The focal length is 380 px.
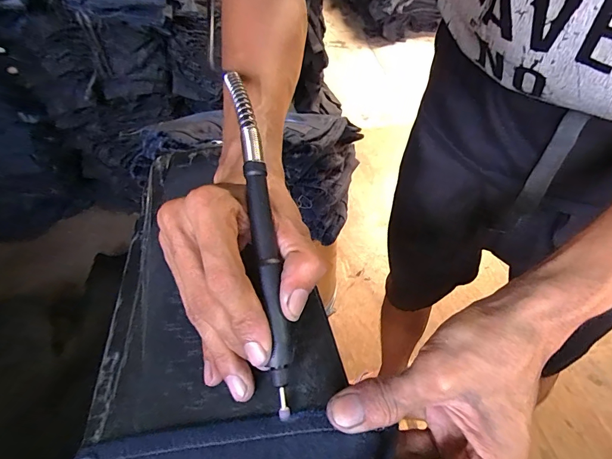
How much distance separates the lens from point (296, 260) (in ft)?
0.704

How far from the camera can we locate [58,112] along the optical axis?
1.320 m

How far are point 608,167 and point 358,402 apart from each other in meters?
0.353

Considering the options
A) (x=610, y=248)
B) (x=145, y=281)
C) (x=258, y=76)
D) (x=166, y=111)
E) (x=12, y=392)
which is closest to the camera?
(x=610, y=248)

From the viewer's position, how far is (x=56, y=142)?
4.782 feet

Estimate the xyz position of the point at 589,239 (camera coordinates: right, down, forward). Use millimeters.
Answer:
(166, 6, 210)

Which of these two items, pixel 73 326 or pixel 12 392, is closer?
pixel 12 392

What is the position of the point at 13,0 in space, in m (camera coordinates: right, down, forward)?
(-0.753, -0.591, 1.019)

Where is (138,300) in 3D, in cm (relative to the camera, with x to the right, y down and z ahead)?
(-12.0, 5.1, 27.8)

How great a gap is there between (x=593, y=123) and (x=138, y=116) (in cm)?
140.3

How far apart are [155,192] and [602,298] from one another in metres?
0.345

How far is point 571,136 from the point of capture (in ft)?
1.118

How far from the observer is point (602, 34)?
199 millimetres

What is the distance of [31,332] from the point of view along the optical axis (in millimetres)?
1095

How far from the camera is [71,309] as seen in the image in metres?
1.184

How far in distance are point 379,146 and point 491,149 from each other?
5.089 ft

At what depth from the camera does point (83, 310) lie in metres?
1.188

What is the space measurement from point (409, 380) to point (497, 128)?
12.87 inches

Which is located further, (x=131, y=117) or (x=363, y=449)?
(x=131, y=117)

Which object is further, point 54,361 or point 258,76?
point 54,361

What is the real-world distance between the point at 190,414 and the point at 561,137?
38.4 cm

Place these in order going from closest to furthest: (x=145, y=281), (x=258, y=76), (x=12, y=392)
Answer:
1. (x=145, y=281)
2. (x=258, y=76)
3. (x=12, y=392)

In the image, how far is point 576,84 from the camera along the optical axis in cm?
24.2
